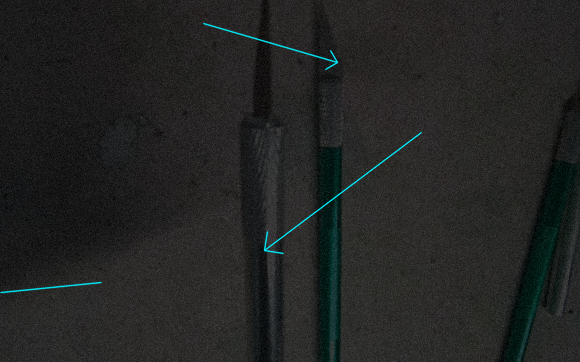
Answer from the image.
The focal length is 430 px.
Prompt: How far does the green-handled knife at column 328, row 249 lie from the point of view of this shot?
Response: 151 mm

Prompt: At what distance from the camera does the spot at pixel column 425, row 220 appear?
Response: 172 mm

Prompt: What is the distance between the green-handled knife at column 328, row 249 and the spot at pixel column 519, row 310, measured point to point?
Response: 106 mm

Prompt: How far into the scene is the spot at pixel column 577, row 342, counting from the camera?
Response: 228 mm

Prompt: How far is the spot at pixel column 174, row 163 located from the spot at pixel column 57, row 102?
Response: 35 mm

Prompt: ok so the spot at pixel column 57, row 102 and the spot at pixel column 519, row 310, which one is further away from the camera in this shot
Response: the spot at pixel column 519, row 310

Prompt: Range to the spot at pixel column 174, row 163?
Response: 128 mm

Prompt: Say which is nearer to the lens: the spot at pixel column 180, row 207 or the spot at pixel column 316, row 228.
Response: the spot at pixel column 180, row 207

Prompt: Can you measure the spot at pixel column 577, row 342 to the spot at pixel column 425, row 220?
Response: 124 mm

